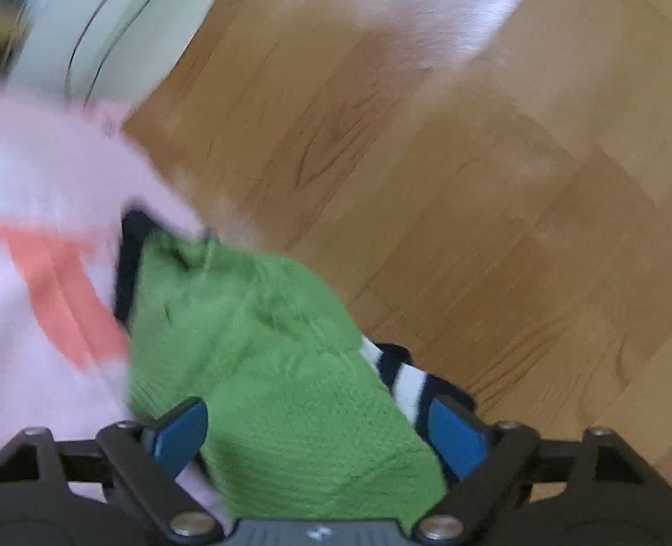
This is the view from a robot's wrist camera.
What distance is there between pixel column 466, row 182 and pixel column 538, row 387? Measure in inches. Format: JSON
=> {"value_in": 10.1}
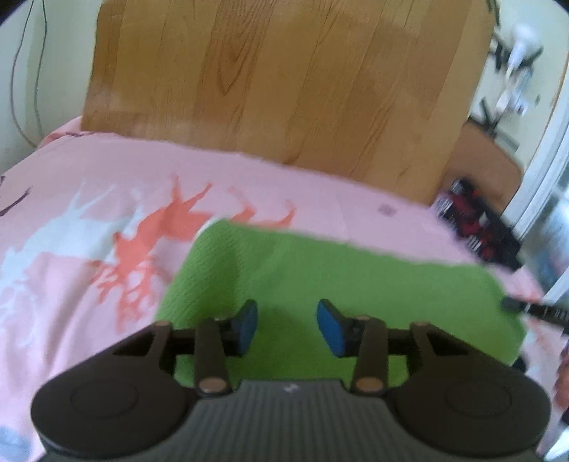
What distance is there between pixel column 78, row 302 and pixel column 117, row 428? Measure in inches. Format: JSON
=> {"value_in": 6.4}
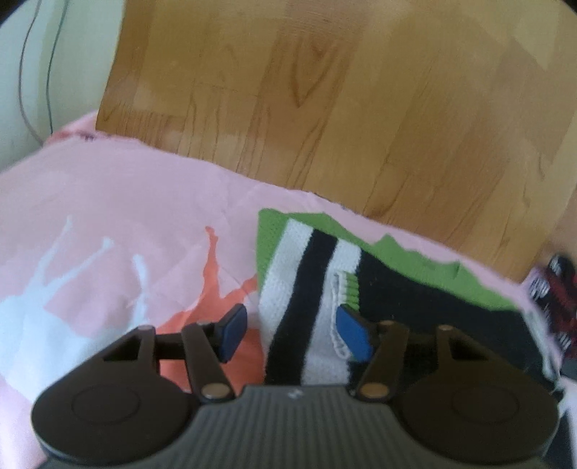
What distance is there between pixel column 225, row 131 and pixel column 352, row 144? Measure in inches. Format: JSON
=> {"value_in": 6.2}
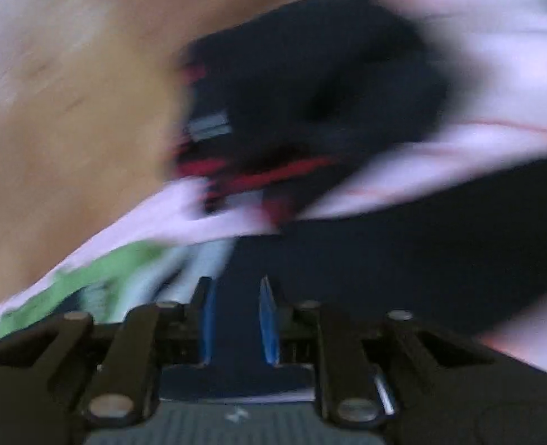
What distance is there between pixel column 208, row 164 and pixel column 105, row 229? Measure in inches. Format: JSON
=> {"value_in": 10.1}
